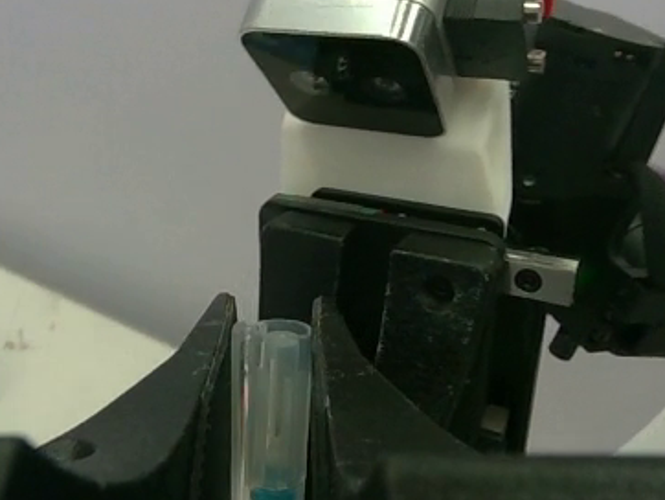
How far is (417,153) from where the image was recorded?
168 millimetres

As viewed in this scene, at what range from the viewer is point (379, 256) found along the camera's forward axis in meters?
0.163

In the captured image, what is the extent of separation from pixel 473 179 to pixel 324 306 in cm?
5.0

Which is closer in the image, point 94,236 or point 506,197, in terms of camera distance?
point 506,197

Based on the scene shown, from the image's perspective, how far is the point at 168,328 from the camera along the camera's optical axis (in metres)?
0.855

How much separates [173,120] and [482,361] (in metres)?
0.650

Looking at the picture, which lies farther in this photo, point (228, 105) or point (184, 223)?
point (184, 223)

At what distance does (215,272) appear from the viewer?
0.801 meters

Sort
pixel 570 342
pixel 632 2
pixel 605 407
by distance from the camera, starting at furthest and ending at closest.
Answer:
1. pixel 605 407
2. pixel 632 2
3. pixel 570 342

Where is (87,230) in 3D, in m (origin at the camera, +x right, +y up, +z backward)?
(-0.288, 0.023, -0.832)

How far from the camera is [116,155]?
0.785 m

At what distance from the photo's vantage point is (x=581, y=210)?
0.818 ft

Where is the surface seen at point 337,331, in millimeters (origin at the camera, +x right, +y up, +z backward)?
(1, -14, -123)

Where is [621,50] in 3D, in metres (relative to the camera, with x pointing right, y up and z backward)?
(0.083, 0.057, -0.205)

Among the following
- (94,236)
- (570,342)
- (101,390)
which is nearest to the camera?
(570,342)

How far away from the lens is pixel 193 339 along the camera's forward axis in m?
0.120

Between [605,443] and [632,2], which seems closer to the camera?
[632,2]

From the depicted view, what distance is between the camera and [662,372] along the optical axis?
73.7 cm

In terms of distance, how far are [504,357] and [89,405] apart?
1.916 feet

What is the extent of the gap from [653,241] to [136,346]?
63.5cm

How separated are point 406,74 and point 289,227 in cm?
4.3

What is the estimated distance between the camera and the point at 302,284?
0.162m

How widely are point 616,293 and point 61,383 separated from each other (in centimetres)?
59.0
